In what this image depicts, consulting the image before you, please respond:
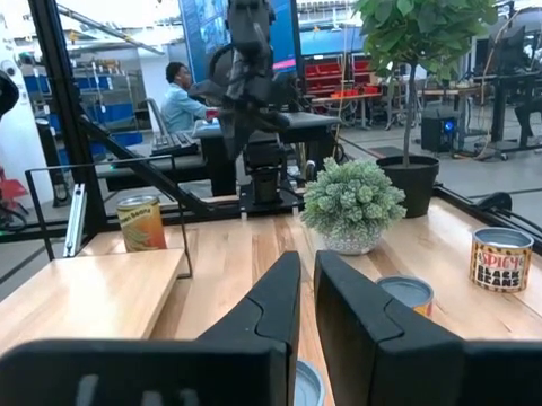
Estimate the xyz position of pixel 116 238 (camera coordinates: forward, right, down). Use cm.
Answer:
(70.9, -29.7, 6.8)

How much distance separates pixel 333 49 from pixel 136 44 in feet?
6.950

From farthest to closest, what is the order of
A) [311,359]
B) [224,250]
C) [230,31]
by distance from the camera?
[224,250], [230,31], [311,359]

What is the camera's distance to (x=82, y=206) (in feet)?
2.237

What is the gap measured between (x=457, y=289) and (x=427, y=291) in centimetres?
8.3

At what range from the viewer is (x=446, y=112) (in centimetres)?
413.3

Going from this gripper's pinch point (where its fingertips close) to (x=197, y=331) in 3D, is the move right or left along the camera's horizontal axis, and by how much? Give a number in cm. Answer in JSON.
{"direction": "left", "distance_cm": 9.3}

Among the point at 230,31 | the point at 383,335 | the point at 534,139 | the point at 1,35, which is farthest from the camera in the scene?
the point at 534,139

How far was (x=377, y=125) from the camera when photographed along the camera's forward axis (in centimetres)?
430.1

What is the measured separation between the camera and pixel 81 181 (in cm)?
69.8

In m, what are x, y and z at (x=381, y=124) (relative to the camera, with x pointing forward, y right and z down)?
(4.286, 1.278, -0.913)

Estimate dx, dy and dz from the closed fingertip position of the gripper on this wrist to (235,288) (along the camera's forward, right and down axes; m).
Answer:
(0.381, -0.058, 0.094)

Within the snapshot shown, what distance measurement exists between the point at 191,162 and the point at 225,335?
3.501 feet

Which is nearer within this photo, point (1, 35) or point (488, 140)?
point (1, 35)

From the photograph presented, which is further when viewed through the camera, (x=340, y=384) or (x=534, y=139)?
(x=534, y=139)

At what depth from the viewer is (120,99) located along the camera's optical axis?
3.908 meters

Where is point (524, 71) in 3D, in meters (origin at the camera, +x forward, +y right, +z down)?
(3.896, 2.699, -1.403)

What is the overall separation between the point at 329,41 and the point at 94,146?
3.870 m

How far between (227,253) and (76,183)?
332 mm

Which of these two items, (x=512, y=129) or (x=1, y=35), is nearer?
(x=1, y=35)

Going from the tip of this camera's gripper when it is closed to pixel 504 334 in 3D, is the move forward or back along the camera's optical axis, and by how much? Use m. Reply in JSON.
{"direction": "forward", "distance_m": 0.252}

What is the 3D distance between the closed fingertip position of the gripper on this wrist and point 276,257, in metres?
0.463

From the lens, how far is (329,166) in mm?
547

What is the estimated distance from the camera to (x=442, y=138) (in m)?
4.202

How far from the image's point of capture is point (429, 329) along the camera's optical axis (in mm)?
62

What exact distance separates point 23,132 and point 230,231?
3778mm

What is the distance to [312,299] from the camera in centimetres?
44.7
